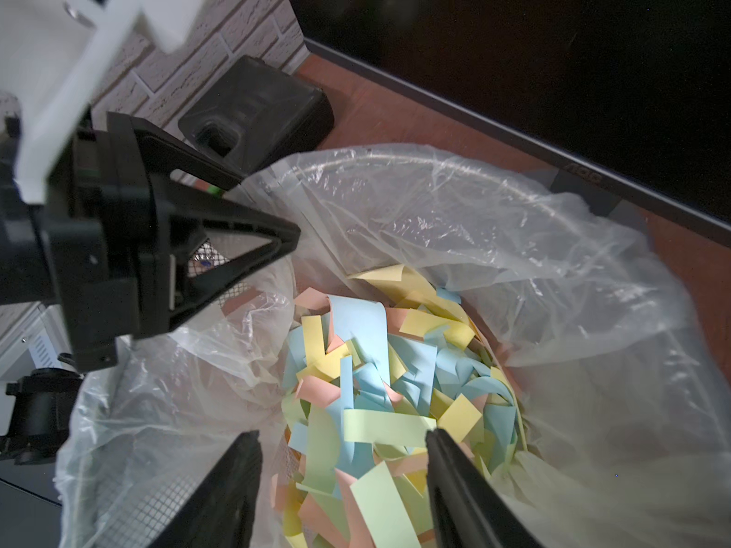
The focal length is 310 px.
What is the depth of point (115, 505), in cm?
13.9
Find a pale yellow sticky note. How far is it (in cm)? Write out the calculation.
Location: (422, 322)
Endpoints: (404, 319), (471, 339)
Apparent size = sqrt((471 - 404)**2 + (339 - 319)**2) = 70 px
Physical size ~ 5.1 cm
Distance from the camera = focal length * physical size / apparent size = 310 * 5.1 / 70 = 22.6 cm
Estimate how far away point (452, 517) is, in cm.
7.9
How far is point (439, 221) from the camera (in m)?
0.155
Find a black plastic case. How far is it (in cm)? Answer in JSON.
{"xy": [262, 116], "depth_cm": 49.5}
